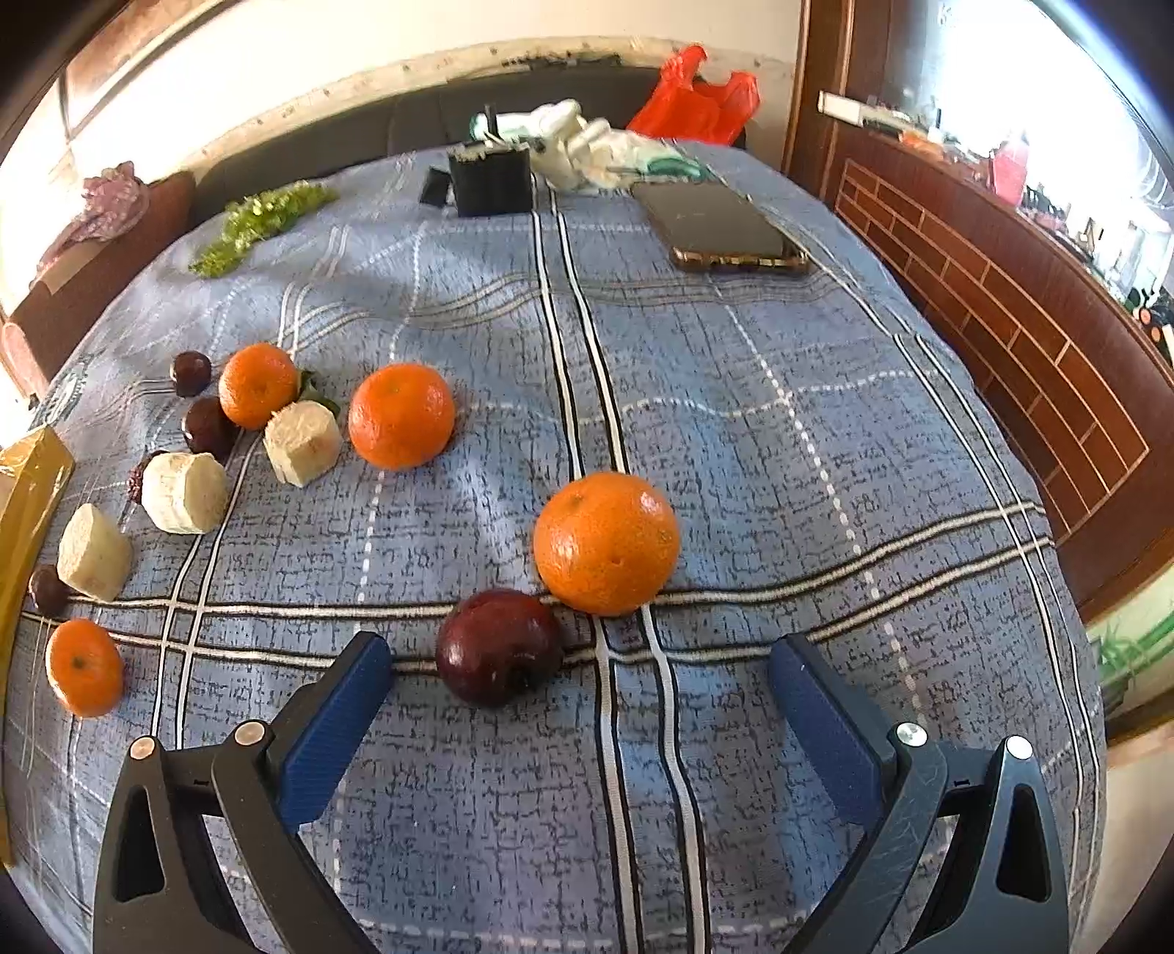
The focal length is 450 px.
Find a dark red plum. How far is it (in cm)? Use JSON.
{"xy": [498, 646], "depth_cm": 9.3}
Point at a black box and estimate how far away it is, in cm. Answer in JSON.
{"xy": [489, 180], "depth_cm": 23.8}
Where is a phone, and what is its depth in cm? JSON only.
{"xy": [723, 228], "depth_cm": 21.7}
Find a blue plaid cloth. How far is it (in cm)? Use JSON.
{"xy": [734, 412], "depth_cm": 14.7}
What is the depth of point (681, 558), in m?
0.116
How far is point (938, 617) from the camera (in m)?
0.093
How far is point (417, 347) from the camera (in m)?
0.168
